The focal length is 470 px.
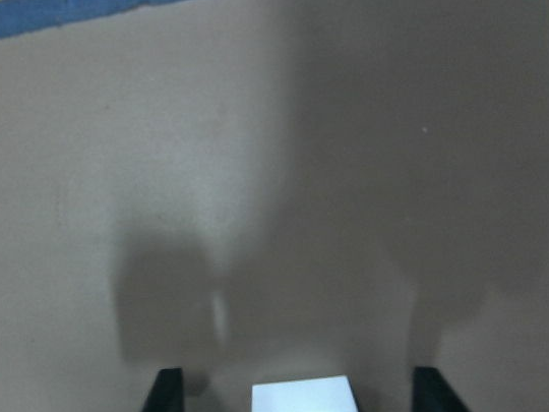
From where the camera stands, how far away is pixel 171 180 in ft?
0.488

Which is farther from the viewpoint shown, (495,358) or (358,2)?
(495,358)

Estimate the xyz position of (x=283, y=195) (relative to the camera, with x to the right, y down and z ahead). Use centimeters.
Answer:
(0.3, -0.3, 15.0)

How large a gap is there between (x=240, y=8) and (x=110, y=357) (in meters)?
0.121

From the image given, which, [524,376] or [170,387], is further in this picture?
[524,376]

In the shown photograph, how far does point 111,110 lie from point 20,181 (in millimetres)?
37

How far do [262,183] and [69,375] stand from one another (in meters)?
0.095

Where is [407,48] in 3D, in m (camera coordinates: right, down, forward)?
(0.039, -0.047, 0.142)

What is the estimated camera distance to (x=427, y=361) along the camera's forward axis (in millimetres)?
163

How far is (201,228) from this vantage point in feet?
0.499

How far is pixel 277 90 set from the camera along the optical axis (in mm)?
144

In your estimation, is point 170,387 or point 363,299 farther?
point 363,299

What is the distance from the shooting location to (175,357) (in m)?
0.161

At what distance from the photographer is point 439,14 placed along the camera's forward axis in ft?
0.459

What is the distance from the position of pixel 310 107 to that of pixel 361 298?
65 millimetres

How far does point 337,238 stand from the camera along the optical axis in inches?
6.05

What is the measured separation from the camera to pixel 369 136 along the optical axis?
5.78 inches

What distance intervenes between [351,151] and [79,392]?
0.407 feet

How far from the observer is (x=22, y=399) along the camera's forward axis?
162 mm

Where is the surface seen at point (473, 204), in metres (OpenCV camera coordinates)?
(0.063, 0.000, 0.152)

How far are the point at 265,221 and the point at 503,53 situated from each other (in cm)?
8.8
